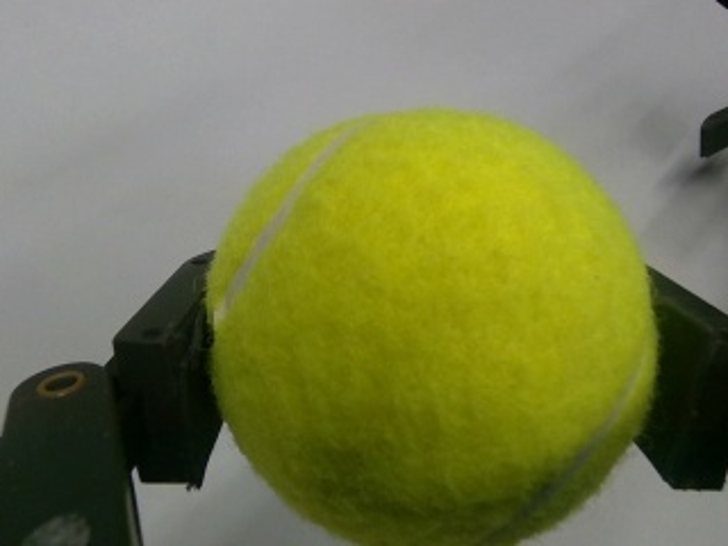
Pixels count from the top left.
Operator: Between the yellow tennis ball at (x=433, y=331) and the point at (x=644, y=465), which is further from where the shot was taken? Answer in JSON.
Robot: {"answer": "point at (x=644, y=465)"}
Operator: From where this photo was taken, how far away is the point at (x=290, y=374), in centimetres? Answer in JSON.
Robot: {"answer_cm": 6.2}
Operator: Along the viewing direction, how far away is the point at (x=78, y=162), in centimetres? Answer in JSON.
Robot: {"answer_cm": 20.8}
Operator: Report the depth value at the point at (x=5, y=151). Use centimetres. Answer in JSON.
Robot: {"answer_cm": 20.1}
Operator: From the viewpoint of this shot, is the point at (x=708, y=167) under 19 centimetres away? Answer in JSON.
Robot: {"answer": false}
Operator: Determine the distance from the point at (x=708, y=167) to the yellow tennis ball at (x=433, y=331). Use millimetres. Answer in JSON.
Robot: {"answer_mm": 347}
